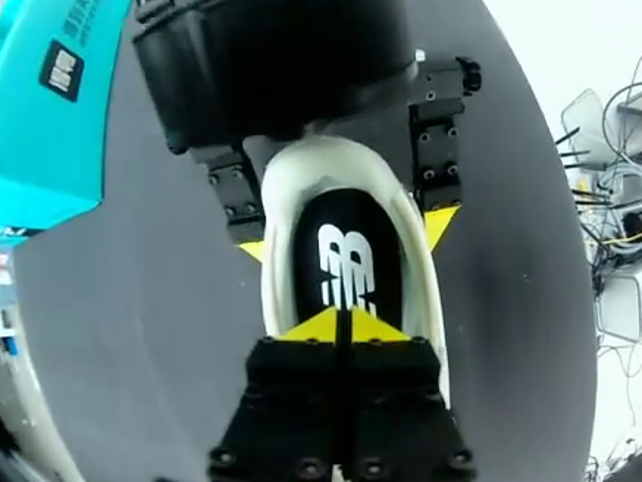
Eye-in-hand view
Quick one: depth of the point at (x=470, y=278) in millimetres? Digits only.
194
The point at (x=482, y=416) is less than 400 mm from camera, true?
yes
Depth estimate for the point at (x=221, y=354), please. [millimetres] Digits only.
226
Find the distance between the point at (x=102, y=109) and the camera. [millimetres] Digits only.
254
From where this photo was taken, how far away is the point at (x=229, y=147) in millimetres? Digits only.
137
Would you say the point at (x=509, y=296) is behind the point at (x=376, y=343), depth-wise, from the camera's view?
yes
If you stretched a string from the point at (x=102, y=109) straight to the point at (x=470, y=278), how long would it be in millimetres? Digits only.
386
Estimate the distance that separates the point at (x=482, y=416) and the point at (x=229, y=147). [millimetres] Digits only.
251
